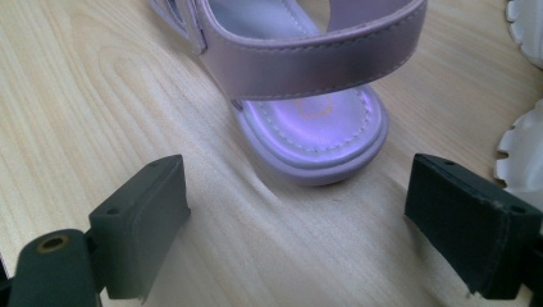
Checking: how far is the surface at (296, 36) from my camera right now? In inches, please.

5.0

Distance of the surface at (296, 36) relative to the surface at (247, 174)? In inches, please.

2.7

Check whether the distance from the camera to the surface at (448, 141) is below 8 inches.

yes

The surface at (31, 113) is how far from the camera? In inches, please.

5.0

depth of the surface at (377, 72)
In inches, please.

2.7

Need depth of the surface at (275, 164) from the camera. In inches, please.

3.8

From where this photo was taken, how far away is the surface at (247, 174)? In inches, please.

4.3

